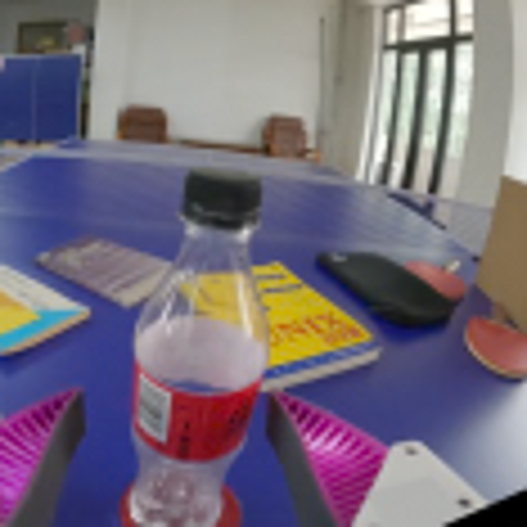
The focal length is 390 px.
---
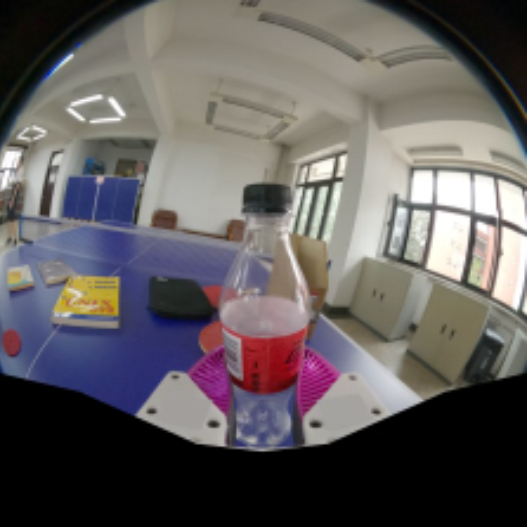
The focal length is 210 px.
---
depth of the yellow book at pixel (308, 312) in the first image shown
0.54 m

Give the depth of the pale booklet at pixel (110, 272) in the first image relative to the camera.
0.57 m

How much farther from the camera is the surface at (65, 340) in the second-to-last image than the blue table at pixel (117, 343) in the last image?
0.11 m

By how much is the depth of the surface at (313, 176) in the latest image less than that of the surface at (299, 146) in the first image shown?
0.87 m

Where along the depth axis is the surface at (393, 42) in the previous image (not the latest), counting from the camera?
4.83 m

